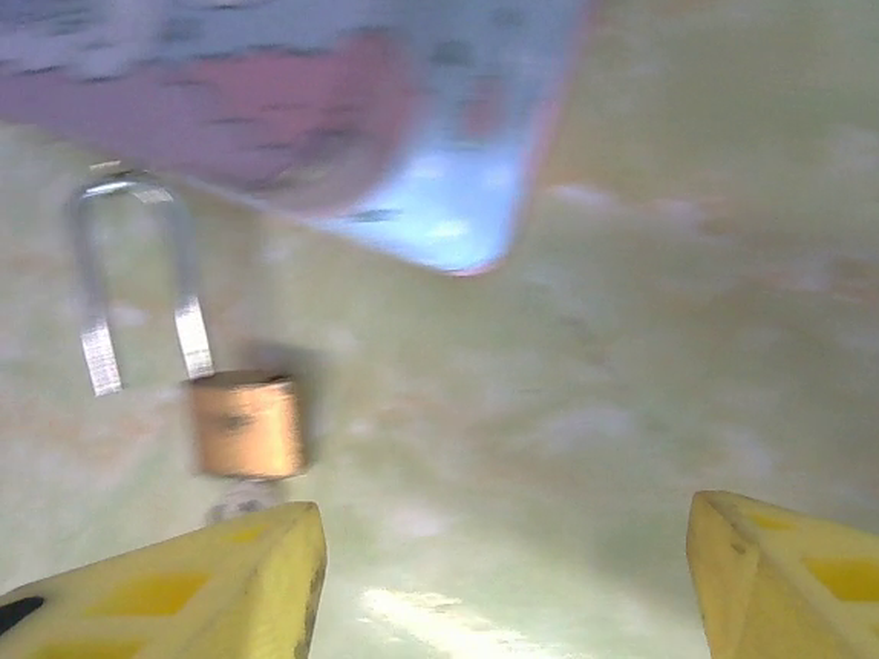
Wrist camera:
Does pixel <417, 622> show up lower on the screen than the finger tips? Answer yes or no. yes
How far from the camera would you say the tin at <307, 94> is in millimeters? approx. 84 mm
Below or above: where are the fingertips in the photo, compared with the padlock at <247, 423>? below
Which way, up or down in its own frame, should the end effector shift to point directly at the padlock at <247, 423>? down
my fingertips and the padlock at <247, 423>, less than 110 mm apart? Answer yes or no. yes
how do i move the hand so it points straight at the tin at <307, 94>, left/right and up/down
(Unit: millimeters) left by 28 mm, up by 62 mm
